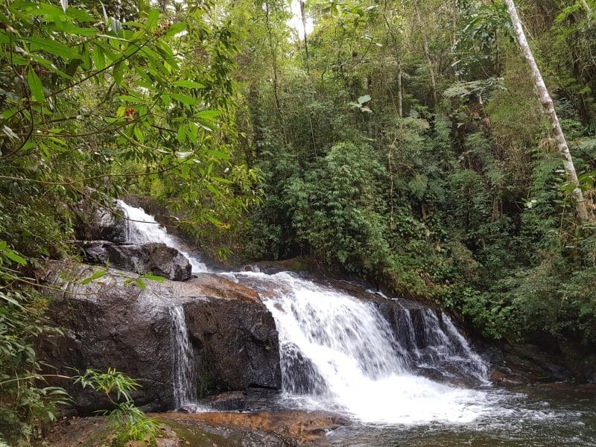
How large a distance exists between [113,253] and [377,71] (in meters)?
11.0

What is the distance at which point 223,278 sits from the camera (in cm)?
898

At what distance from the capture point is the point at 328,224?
1116 cm

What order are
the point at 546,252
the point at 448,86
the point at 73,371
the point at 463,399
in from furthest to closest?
the point at 448,86
the point at 546,252
the point at 463,399
the point at 73,371

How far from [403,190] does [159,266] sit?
8420mm

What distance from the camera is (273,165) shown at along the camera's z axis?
12.3 meters

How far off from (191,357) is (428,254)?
8.13m

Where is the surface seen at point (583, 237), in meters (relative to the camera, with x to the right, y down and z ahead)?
(5.93, 0.29, 7.90)

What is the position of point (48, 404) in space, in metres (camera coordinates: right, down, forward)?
(-2.57, 1.86, 3.92)

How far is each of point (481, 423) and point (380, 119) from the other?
10.5 metres

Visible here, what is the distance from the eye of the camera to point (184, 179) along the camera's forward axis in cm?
295

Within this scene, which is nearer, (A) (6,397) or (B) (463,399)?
(A) (6,397)

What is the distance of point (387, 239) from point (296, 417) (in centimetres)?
711

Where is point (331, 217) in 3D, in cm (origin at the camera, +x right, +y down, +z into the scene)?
(98, -19, 1123)

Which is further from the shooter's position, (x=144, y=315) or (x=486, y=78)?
(x=486, y=78)

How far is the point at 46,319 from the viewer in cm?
384

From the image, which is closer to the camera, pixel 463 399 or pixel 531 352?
pixel 463 399

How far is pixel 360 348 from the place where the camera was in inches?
332

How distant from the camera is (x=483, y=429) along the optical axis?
577 cm

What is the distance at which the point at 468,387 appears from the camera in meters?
8.05

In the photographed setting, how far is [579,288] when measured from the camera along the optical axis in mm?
7691

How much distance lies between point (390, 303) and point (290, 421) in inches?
193

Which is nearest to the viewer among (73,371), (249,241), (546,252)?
(73,371)
